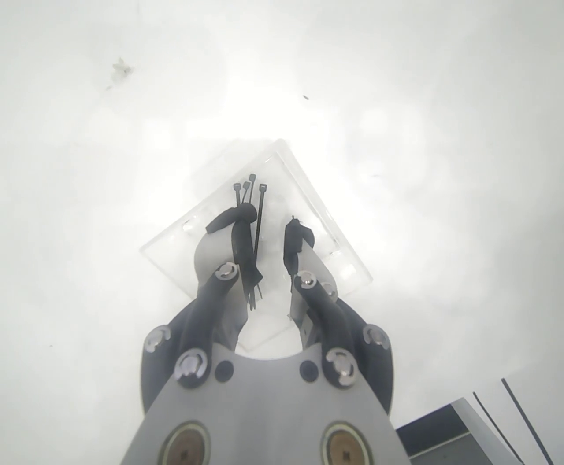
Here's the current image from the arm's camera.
<question>Compute the norm of the vector from the spot at pixel (248, 149) to the spot at pixel (449, 324). I need it in inches. No need to be exact.</question>
<answer>9 inches.</answer>
<question>closest to cam between the spot at pixel (449, 324) and the spot at pixel (248, 149)?</question>
<answer>The spot at pixel (248, 149).</answer>
<question>Camera-to-spot at pixel (288, 340) range? I need it in inches. No need to be exact.</question>
<answer>7 inches.</answer>
<question>For the log: distance between the spot at pixel (181, 11) and the spot at pixel (348, 181)? I need it in inches. No need to be exact.</question>
<answer>5 inches.</answer>
<question>Looking at this photo, what's the depth of the spot at pixel (102, 20)? I need it in inches. No need to be exact.</question>
<answer>4 inches.</answer>
<question>How far is the spot at pixel (348, 181) from me, looking through this camera? I need it in inches. No need to be exact.</question>
<answer>5 inches.</answer>
<question>depth of the spot at pixel (364, 125)
I need it in inches. No need to be exact.</question>
<answer>5 inches.</answer>
<question>depth of the spot at pixel (181, 11)
I need it in inches. No need to be exact.</question>
<answer>4 inches.</answer>
